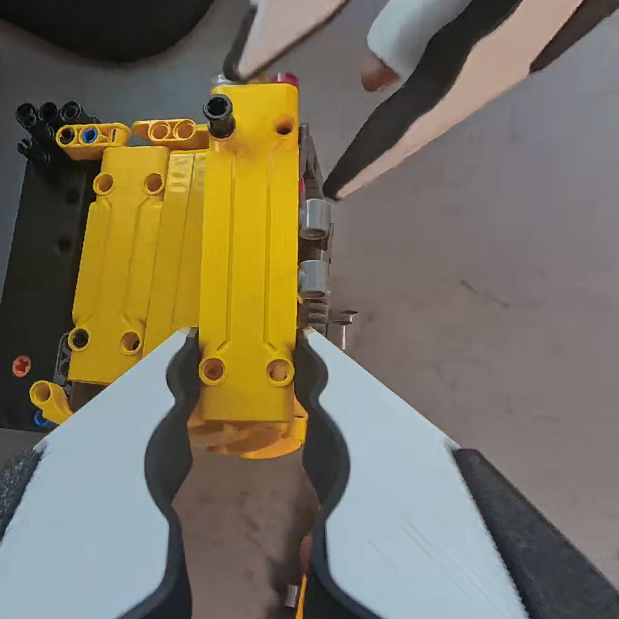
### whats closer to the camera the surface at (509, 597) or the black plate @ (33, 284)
The surface at (509, 597).

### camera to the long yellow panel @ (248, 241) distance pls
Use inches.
5.7 inches.

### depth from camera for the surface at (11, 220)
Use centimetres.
26.1 centimetres.

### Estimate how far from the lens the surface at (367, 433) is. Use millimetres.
97 millimetres.

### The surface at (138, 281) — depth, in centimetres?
16.0 centimetres.

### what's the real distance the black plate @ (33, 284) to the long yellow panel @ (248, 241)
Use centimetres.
7.7 centimetres.

